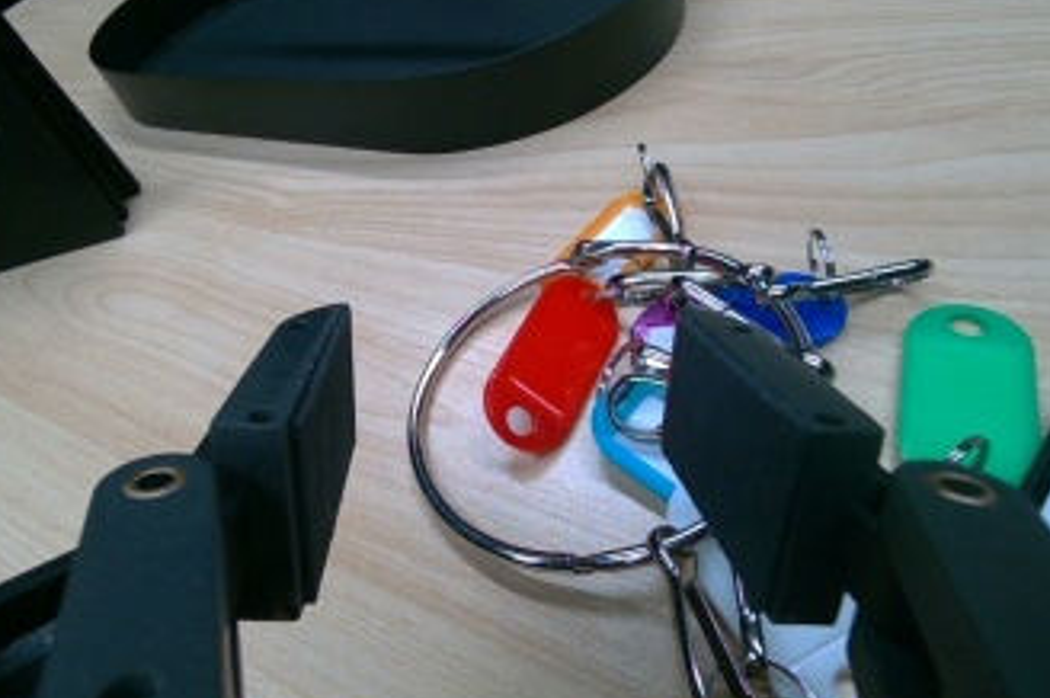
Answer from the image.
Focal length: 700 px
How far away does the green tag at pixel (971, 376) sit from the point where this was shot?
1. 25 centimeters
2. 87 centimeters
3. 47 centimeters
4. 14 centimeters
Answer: 4
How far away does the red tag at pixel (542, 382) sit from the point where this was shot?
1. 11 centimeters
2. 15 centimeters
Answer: 2
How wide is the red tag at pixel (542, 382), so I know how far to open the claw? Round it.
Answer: 2 centimeters
